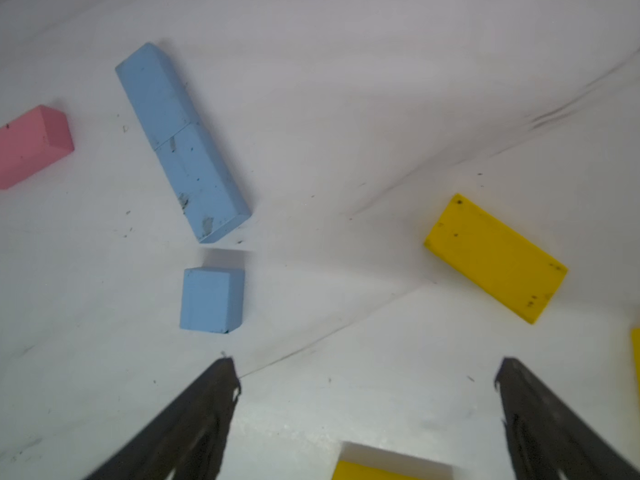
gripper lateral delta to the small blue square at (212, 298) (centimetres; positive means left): 8.3
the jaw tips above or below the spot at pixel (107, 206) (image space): below
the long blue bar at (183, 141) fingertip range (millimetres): 159
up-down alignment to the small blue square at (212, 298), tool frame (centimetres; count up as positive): -2.9
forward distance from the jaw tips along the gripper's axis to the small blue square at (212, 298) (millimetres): 65
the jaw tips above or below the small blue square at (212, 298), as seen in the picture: below
